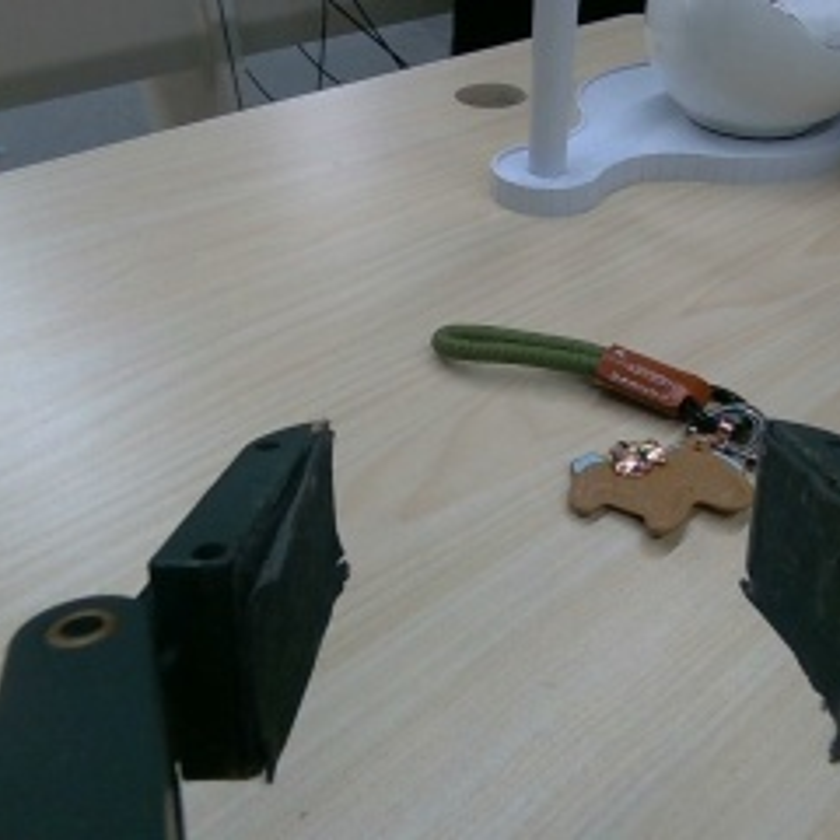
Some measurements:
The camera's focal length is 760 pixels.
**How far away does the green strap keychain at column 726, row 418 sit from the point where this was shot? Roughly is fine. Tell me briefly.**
It's 258 millimetres away.

